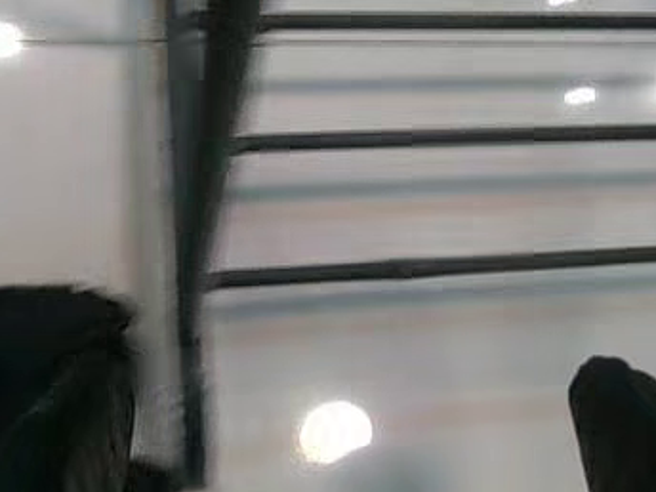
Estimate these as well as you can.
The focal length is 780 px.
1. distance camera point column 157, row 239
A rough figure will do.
0.64 m
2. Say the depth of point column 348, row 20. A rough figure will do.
0.60 m
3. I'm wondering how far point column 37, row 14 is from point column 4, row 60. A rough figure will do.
0.05 m
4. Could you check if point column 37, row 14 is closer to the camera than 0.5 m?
No
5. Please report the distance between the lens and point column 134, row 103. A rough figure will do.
0.67 m
